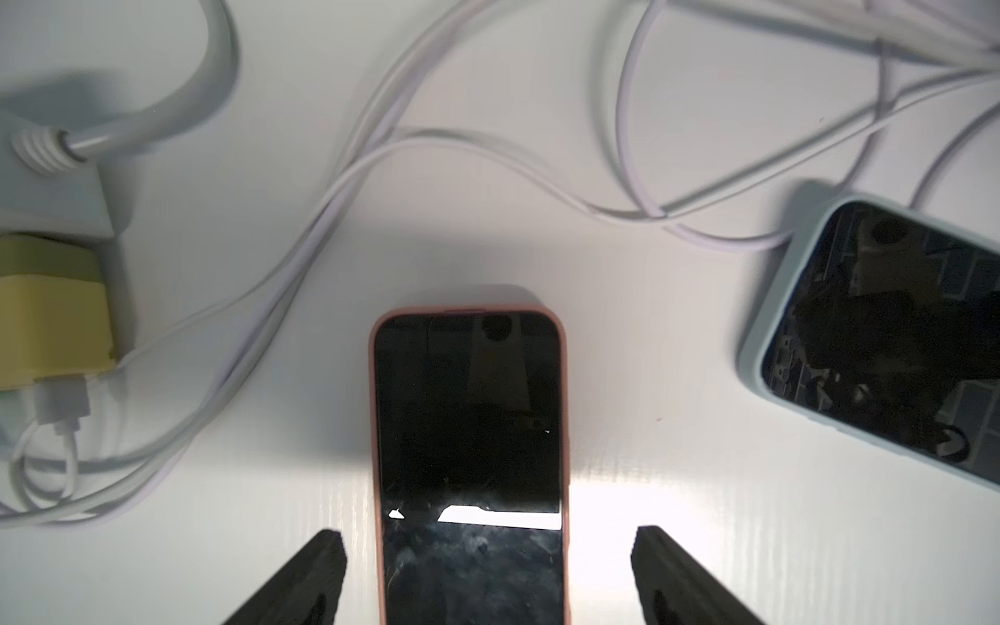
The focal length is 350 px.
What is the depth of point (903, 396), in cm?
11.8
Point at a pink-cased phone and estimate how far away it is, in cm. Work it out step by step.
Position in the image: (469, 434)
Edges: (373, 469), (567, 466)
Span in the image = sqrt((567 - 373)^2 + (469 - 466)^2) = 194 px
Actual span: about 7.1 cm
Distance from the camera = focal length * actual span / span in the image = 350 * 7.1 / 194 = 12.8 cm
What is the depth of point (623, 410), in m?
0.135
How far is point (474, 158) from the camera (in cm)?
13.2
